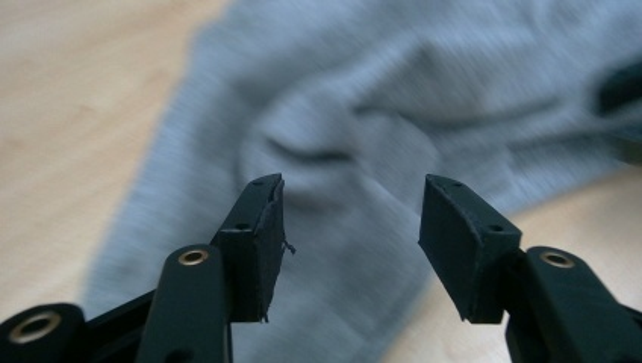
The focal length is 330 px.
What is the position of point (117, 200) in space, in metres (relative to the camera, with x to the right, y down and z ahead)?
(-0.106, 0.010, 0.170)

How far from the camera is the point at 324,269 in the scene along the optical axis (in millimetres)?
151

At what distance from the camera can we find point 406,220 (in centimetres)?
16.2

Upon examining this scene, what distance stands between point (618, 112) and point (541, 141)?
35mm

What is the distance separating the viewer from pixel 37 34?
0.772 feet

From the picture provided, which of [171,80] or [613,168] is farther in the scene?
[171,80]

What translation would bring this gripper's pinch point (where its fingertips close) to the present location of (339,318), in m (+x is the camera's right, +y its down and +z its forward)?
(-0.002, 0.051, 0.028)

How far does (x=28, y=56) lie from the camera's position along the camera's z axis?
0.224 meters

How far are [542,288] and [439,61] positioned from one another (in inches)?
6.13

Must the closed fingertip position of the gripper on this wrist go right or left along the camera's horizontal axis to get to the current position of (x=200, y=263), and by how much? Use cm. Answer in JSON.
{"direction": "left", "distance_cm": 3.4}

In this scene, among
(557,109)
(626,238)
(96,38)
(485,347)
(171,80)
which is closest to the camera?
(485,347)

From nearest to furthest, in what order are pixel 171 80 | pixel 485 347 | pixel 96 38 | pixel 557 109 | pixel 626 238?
pixel 485 347 < pixel 626 238 < pixel 557 109 < pixel 171 80 < pixel 96 38

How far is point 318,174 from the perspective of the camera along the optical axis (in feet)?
0.555

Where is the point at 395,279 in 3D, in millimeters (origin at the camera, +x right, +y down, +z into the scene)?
(34, 44, 149)

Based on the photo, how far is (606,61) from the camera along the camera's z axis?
0.667ft

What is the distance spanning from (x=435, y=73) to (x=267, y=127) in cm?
9.9

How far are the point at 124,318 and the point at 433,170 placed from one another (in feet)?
0.502

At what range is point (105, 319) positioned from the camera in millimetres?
63

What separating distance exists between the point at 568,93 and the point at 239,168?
0.193 meters

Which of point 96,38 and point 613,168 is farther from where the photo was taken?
point 96,38

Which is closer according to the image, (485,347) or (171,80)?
(485,347)

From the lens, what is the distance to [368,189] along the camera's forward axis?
0.168m

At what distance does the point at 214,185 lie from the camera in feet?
0.569

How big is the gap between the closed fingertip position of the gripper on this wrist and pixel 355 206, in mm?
52

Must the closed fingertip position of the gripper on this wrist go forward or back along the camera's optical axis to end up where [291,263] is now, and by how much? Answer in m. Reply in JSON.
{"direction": "forward", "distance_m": 0.039}

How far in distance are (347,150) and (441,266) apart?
9.5 cm

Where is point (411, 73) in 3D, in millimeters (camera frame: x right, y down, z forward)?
(51, -61, 185)
